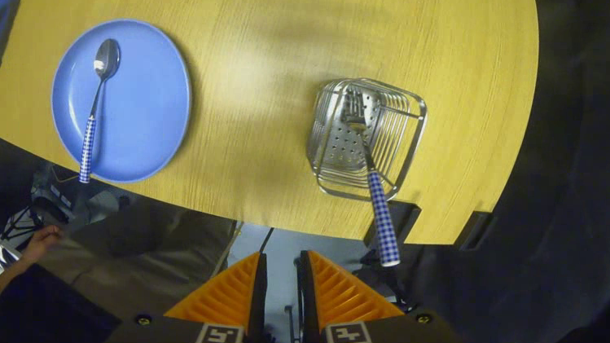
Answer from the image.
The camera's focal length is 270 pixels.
**What distance is the wooden table located at (280, 10) from the camera at, in m? No need to be exact.**
Its depth is about 0.24 metres.

**Compare the depth of the point at (154, 265) and the spoon located at (98, 103). Which is farther?**
The point at (154, 265), it's more distant.

**Depth reading at the blue plate located at (149, 108), in m? No need to be exact.**
The blue plate located at (149, 108) sits about 0.26 metres away.

**Estimate depth: the point at (79, 100). I need it in m. No need to be exact.**
It's roughly 0.24 metres from the lens.

